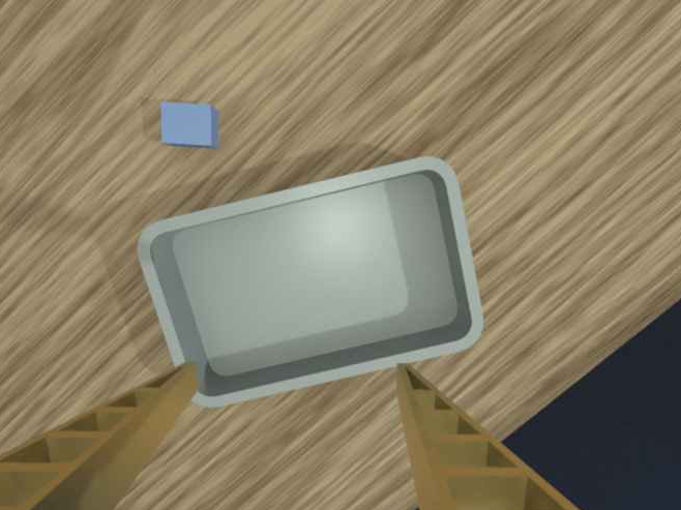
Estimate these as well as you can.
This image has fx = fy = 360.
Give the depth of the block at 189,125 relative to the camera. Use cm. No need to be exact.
24cm.

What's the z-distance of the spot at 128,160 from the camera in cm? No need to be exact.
26cm.

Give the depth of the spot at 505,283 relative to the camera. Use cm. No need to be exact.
27cm.

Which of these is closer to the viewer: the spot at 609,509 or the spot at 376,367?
The spot at 376,367.

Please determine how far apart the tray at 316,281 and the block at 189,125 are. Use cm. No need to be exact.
14cm.

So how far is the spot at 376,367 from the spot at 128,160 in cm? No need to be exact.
23cm.

